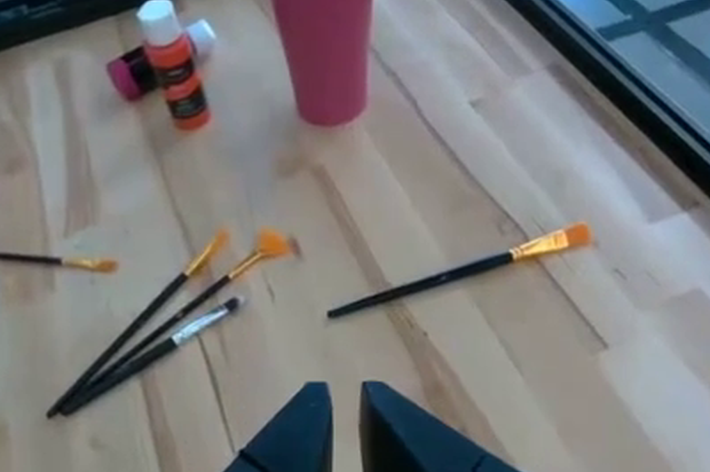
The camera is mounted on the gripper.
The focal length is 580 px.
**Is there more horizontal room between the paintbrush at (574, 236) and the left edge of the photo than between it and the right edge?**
yes

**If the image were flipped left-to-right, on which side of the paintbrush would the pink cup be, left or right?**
right

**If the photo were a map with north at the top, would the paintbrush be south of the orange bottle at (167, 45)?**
yes

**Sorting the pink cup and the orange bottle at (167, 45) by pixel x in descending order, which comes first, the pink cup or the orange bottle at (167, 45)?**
the pink cup

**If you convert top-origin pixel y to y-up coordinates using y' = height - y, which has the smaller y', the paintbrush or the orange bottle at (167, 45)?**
the paintbrush

